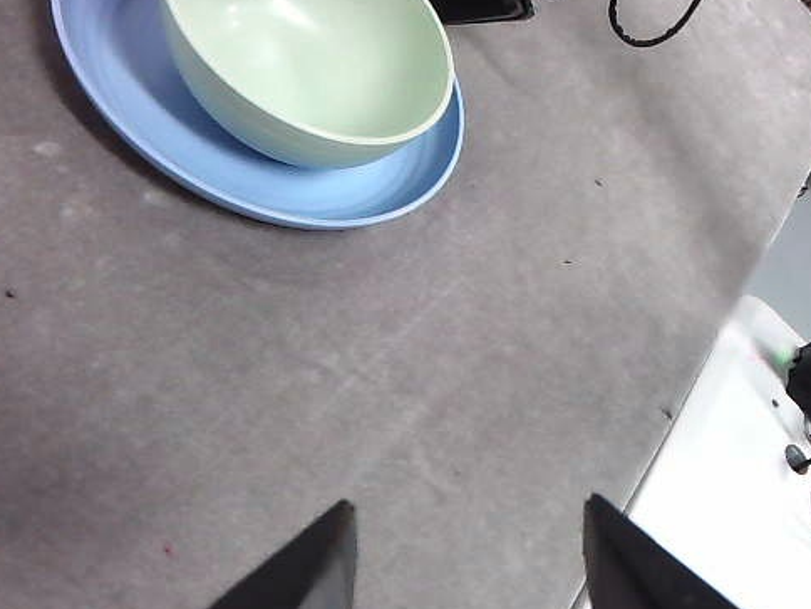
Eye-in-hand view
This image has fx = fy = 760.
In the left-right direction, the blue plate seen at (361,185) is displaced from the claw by 58mm to the left.
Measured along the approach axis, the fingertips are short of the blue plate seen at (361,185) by 287mm.
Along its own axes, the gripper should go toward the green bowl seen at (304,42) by 93mm to the left and 76mm up.
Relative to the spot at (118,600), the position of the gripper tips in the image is higher.
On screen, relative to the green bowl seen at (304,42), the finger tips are lower.
